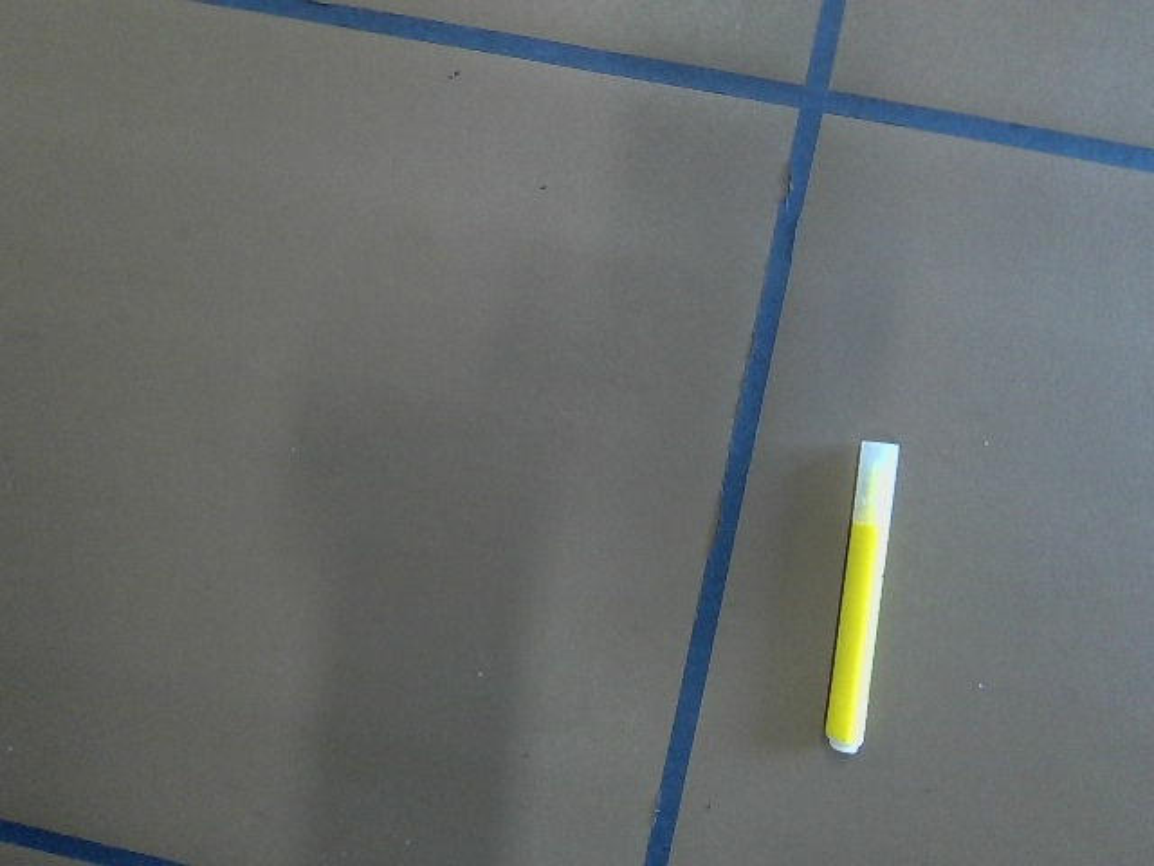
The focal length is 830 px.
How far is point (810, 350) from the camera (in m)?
0.365
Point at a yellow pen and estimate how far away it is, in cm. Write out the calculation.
Pixel: (848, 711)
Opposite edges: (842, 751), (880, 443)
Span in the image = sqrt((880 - 842)**2 + (751 - 443)**2) = 310 px
True span ~ 13.2 cm
Depth = focal length * true span / span in the image = 830 * 13.2 / 310 = 35.3 cm
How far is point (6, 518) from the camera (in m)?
0.383
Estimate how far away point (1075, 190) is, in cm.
36.0
